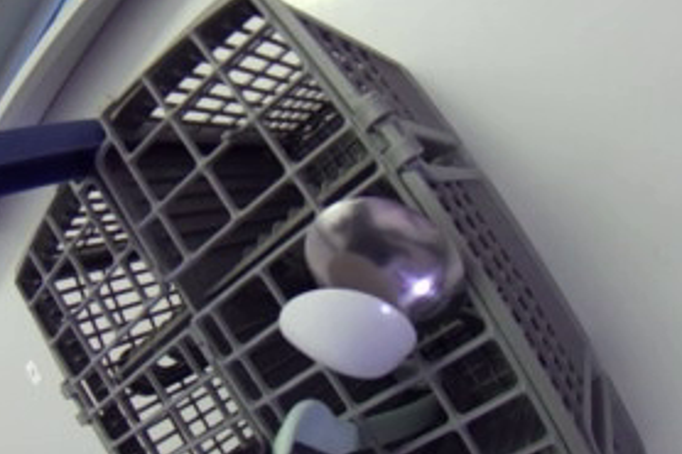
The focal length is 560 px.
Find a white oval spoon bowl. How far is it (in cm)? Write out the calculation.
Location: (349, 332)
Opposite edges: (284, 306), (405, 355)
Size in the image = √((405 − 284)² + (355 − 306)²) = 131 px
Actual size ≈ 2.6 cm
Depth = focal length × actual size / size in the image = 560 × 2.6 / 131 = 11.1 cm
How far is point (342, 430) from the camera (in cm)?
12.7
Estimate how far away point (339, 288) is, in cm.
10.7
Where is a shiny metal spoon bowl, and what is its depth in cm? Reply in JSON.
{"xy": [383, 244], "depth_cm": 10.5}
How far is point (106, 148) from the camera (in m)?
0.153
